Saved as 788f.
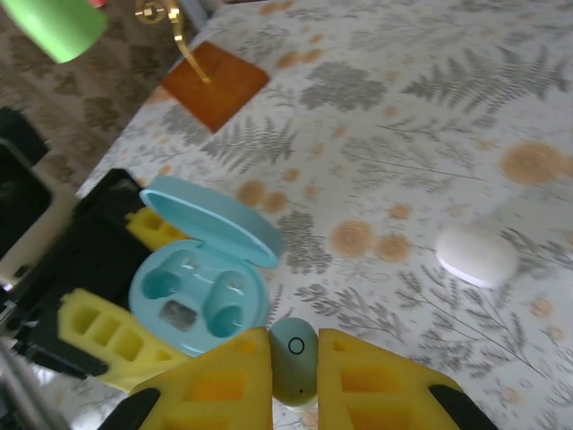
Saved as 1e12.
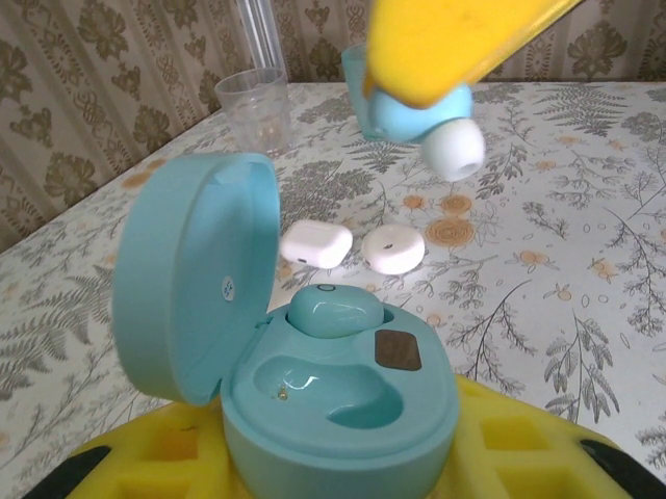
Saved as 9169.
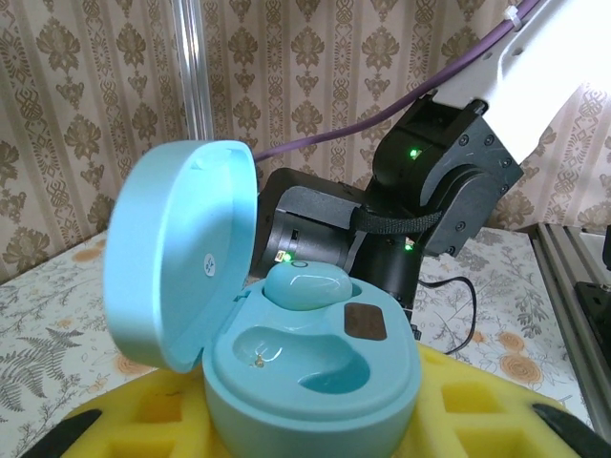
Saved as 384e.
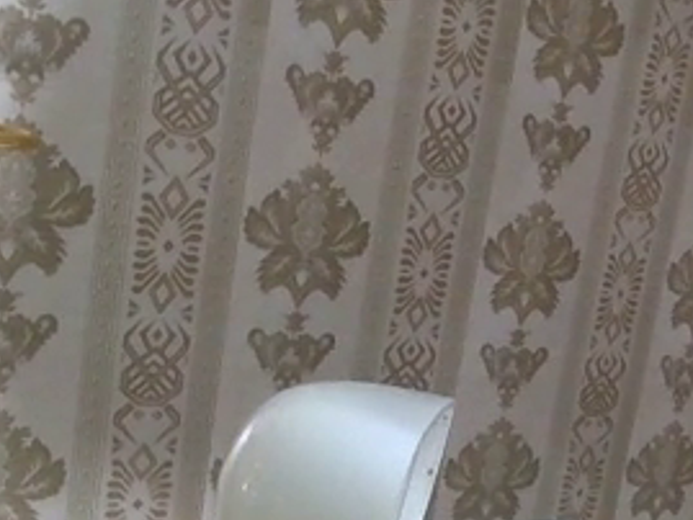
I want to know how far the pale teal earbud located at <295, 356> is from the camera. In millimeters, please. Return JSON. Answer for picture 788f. {"answer_mm": 86}
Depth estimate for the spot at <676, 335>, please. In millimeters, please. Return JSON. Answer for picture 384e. {"answer_mm": 649}
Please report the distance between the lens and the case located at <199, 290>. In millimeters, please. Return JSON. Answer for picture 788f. {"answer_mm": 135}
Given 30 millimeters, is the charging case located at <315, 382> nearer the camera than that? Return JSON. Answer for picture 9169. {"answer": false}
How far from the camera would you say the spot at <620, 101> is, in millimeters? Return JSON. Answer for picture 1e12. {"answer_mm": 468}
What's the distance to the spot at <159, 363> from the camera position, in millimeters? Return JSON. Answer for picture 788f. {"answer_mm": 130}
